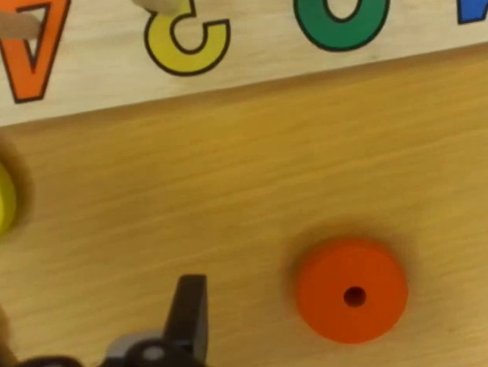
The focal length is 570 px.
Which is at less depth: the orange disc at (350,293) or the wooden number board? Answer in a sentence.
Answer:
Of the orange disc at (350,293) and the wooden number board, nearest the camera position is the wooden number board.
How wide do my fingers need to spread to hold the orange disc at (350,293) (m)? Answer in a sentence.
Answer:
The orange disc at (350,293) has a width of 0.037 metres.
Please compute the straight-line distance between the wooden number board at (406,3) and the orange disc at (350,293). I need it in m. Reply in plain English.
Answer:
Straight-line distance, the wooden number board at (406,3) to the orange disc at (350,293): 0.093 metres.
